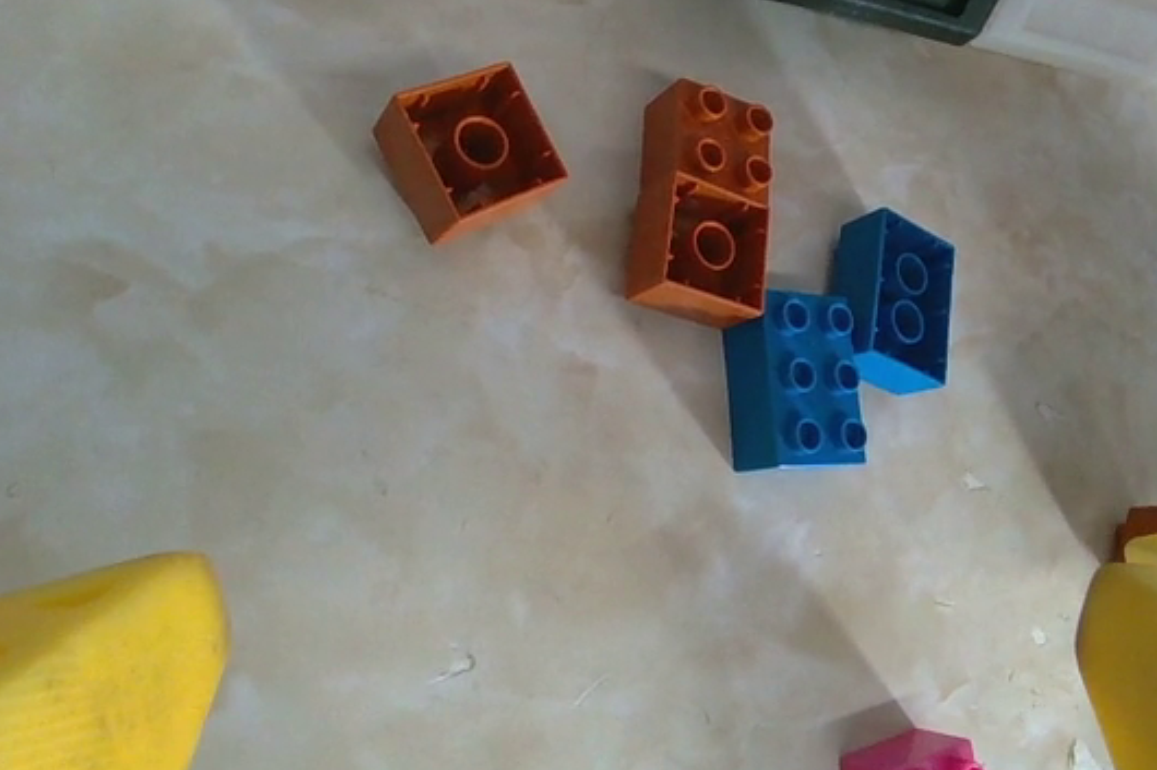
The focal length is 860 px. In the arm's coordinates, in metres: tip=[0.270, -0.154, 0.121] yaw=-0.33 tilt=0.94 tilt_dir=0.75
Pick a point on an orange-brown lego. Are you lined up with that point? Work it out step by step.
Orange-brown lego: pixel (472, 158)
Going straight down, the gripper lands at: (371, 596)
Error right in the picture ≈ 0.009 m
Error up in the picture ≈ 0.098 m
Picture right, in the arm's axes = (cos(yaw), sin(yaw)) = (cos(-0.33), sin(-0.33)) = (0.946, -0.324)
Picture up, in the arm's axes = (-sin(yaw), cos(yaw)) = (0.324, 0.946)
Move = error right · picture right + error up · picture up = 0.009 · (0.946, -0.324) + 0.098 · (0.324, 0.946) = (0.040, 0.090) m
Target = tip + move = (0.270, -0.154) + (0.040, 0.090) = (0.310, -0.064) m
Distance to move = √(0.040² + 0.090²) = 0.098 m
Lined up (within 0.02 m)? 0.098 ≥ 0.02, so no
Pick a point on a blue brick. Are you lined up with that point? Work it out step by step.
Blue brick: pixel (793, 371)
Going straight down, the gripper lands at: (371, 596)
Error right in the picture ≈ 0.099 m
Error up in the picture ≈ 0.057 m
Picture right, in the arm's axes = (cos(yaw), sin(yaw)) = (cos(-0.33), sin(-0.33)) = (0.946, -0.324)
Picture up, in the arm's axes = (-sin(yaw), cos(yaw)) = (0.324, 0.946)
Move = error right · picture right + error up · picture up = 0.099 · (0.946, -0.324) + 0.057 · (0.324, 0.946) = (0.112, 0.022) m
Target = tip + move = (0.270, -0.154) + (0.112, 0.022) = (0.382, -0.132) m
Distance to move = √(0.112² + 0.022²) = 0.114 m
Lined up (within 0.02 m)? 0.114 ≥ 0.02, so no
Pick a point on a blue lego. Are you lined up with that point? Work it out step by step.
Blue lego: pixel (893, 271)
Going straight down, the gripper lands at: (371, 596)
Error right in the picture ≈ 0.137 m
Error up in the picture ≈ 0.093 m
Picture right, in the arm's axes = (cos(yaw), sin(yaw)) = (cos(-0.33), sin(-0.33)) = (0.946, -0.324)
Picture up, in the arm's axes = (-sin(yaw), cos(yaw)) = (0.324, 0.946)
Move = error right · picture right + error up · picture up = 0.137 · (0.946, -0.324) + 0.093 · (0.324, 0.946) = (0.160, 0.044) m
Target = tip + move = (0.270, -0.154) + (0.160, 0.044) = (0.430, -0.110) m
Distance to move = √(0.160² + 0.044²) = 0.166 m
Lined up (within 0.02 m)? 0.166 ≥ 0.02, so no
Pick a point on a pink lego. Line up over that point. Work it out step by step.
Pink lego: pixel (917, 768)
Going straight down, the gripper lands at: (371, 596)
Error right in the picture ≈ 0.137 m
Error up in the picture ≈ -0.042 m
Picture right, in the arm's axes = (cos(yaw), sin(yaw)) = (cos(-0.33), sin(-0.33)) = (0.946, -0.324)
Picture up, in the arm's axes = (-sin(yaw), cos(yaw)) = (0.324, 0.946)
Move = error right · picture right + error up · picture up = 0.137 · (0.946, -0.324) + (-0.042) · (0.324, 0.946) = (0.116, -0.084) m
Target = tip + move = (0.270, -0.154) + (0.116, -0.084) = (0.386, -0.238) m
Distance to move = √(0.116² + (-0.084)²) = 0.143 m
Already lined up (within 0.02 m)? 0.143 ≥ 0.02, so no
